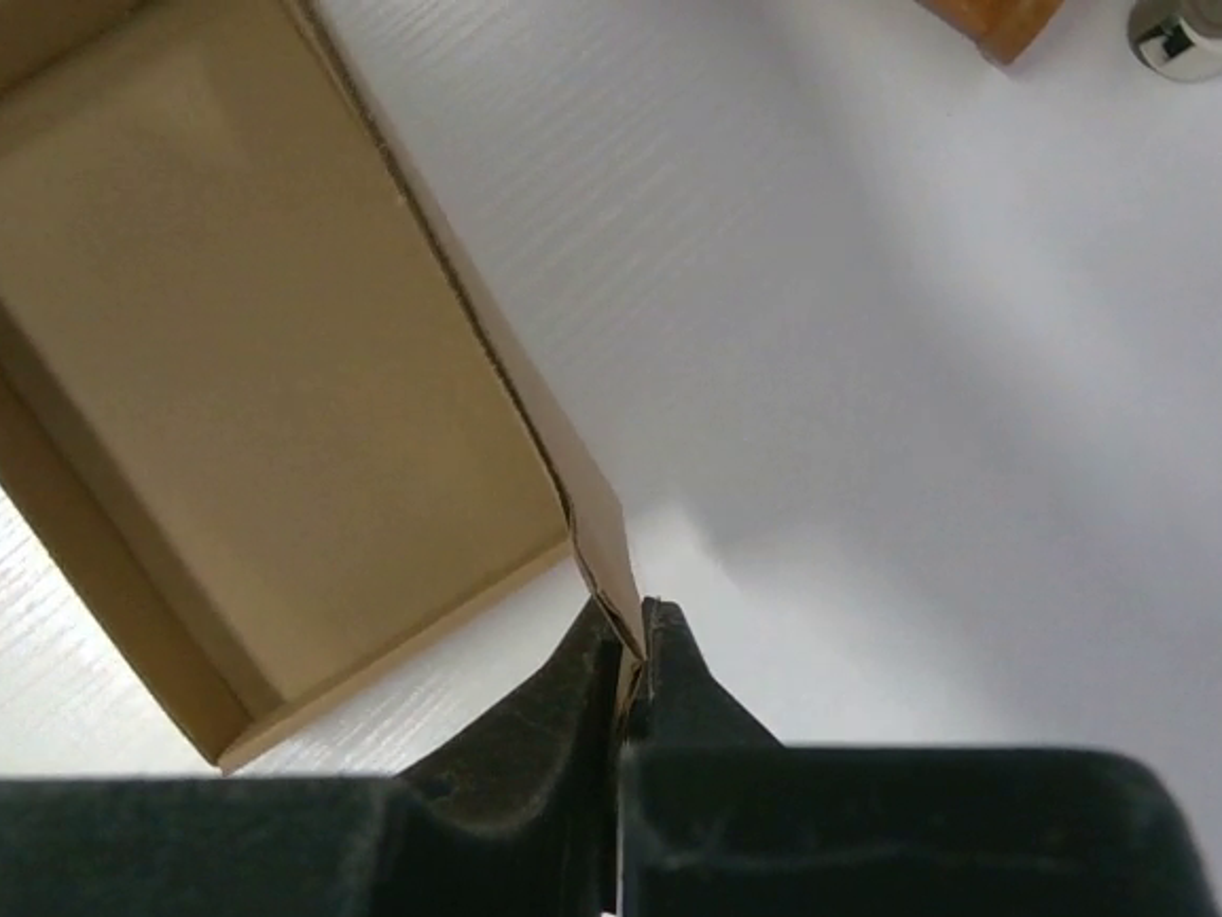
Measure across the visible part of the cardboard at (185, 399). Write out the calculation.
Real size ≈ 14.2 cm
Edges: (20, 506), (449, 230)
Apparent size = √((449 − 20)² + (506 − 230)²) = 510 px
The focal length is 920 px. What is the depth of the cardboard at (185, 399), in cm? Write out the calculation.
Distance from the camera = focal length × real size ÷ apparent size = 920 × 14.2 ÷ 510 = 25.6 cm
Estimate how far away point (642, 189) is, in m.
0.28
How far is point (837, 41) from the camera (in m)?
0.28
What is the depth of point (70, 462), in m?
0.27
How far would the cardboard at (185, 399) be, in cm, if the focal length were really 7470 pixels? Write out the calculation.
Distance from the camera = focal length × real size ÷ apparent size = 7470 × 14.2 ÷ 510 = 208.0 cm
